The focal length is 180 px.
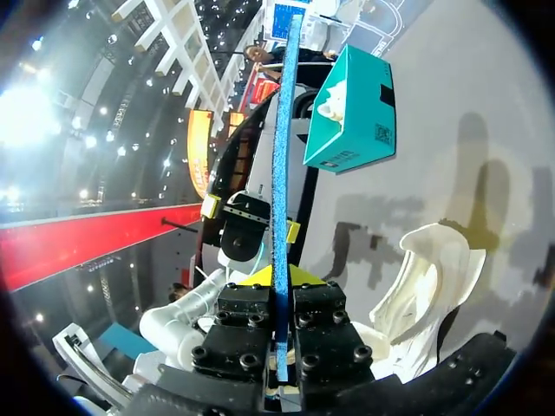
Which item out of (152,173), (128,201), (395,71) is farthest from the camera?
(152,173)

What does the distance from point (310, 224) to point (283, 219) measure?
86.6 centimetres

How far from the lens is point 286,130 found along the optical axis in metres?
0.085

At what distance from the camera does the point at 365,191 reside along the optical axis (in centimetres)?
46.3

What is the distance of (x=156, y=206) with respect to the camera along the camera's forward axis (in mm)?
5621

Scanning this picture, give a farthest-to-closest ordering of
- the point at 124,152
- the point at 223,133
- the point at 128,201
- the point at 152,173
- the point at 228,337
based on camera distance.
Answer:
the point at 223,133
the point at 152,173
the point at 128,201
the point at 124,152
the point at 228,337

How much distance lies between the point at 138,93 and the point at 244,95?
167.40 inches

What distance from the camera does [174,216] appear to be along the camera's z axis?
20.120ft

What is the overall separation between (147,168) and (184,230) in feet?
8.690

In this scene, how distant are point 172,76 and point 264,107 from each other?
4.912 metres

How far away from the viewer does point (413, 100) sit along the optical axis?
27.8 cm

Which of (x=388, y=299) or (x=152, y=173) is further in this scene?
(x=152, y=173)

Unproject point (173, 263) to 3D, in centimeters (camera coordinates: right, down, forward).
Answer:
(-394.8, 235.2, 577.3)

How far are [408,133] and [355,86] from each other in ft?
0.513

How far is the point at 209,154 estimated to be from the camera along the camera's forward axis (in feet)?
20.102

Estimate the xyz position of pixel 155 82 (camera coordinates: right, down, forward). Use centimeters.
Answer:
(-397.8, -377.4, 398.9)

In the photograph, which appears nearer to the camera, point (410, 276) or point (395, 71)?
point (410, 276)

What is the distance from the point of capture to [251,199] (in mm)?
305

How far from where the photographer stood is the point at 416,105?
0.268 meters

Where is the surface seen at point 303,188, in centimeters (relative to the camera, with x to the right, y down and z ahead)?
(34.3, -17.0, 265.6)

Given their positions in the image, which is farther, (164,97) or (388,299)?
(164,97)

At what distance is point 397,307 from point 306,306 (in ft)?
0.675

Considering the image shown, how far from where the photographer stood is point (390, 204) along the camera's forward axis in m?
0.345
